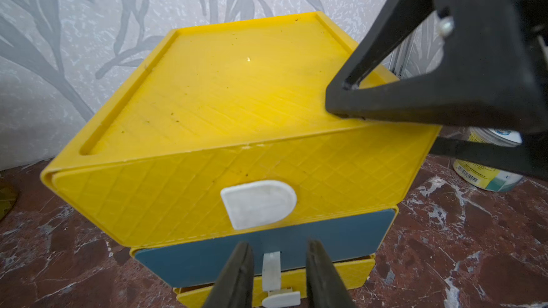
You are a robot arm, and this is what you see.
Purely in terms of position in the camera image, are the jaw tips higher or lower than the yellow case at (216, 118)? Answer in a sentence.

In the camera image, the jaw tips appear lower than the yellow case at (216, 118).

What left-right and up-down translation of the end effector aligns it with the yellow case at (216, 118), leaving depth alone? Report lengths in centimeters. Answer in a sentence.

For a straight-on approach to the yellow case at (216, 118), shift the end effector 3.5 cm left and 4.0 cm up.

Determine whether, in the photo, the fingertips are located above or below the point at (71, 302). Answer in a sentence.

The fingertips appear above the point at (71, 302) in the photo.

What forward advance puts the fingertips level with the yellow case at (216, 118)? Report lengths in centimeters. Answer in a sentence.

Counting only the direction the gripper points, the yellow case at (216, 118) is ahead of the jaw tips by 4.8 cm.

